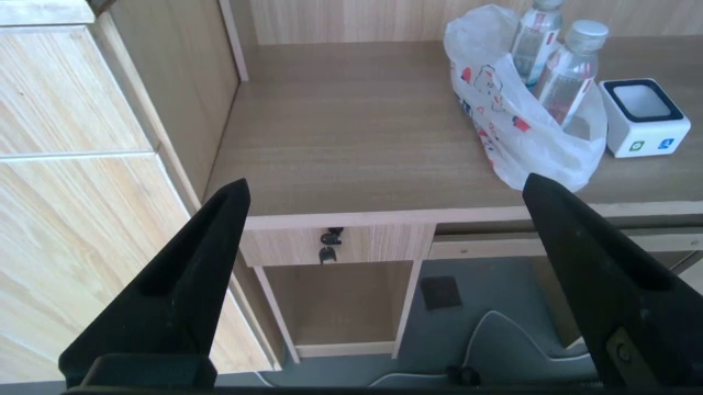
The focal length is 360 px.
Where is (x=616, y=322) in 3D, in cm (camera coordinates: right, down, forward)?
(6.2, 2.7, 8.2)

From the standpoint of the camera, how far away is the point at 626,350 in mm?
79

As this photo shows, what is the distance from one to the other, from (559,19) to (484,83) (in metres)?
0.139

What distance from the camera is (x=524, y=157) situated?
1.462ft

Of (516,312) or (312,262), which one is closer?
(312,262)

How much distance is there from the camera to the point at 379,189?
18.98 inches

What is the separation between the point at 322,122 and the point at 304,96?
7.9 centimetres

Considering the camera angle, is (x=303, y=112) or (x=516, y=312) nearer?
(x=303, y=112)

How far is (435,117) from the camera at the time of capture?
1.893ft

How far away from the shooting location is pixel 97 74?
0.308 m

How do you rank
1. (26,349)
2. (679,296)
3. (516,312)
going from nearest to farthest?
(679,296)
(26,349)
(516,312)

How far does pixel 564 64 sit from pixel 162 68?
0.438 m

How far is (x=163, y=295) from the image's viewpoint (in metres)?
0.082

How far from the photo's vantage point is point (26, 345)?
75.6cm

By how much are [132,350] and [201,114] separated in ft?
1.508

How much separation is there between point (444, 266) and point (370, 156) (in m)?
0.728

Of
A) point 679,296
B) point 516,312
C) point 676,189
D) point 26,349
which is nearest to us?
point 679,296

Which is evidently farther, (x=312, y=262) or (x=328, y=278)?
(x=328, y=278)

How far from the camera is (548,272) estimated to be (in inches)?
42.30

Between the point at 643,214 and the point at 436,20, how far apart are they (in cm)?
48.9

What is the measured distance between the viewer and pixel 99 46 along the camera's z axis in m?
0.293

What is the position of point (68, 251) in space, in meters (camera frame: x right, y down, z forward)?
(-0.387, 0.067, 0.502)

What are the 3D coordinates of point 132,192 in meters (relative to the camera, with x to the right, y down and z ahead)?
(-0.248, -0.013, 0.417)
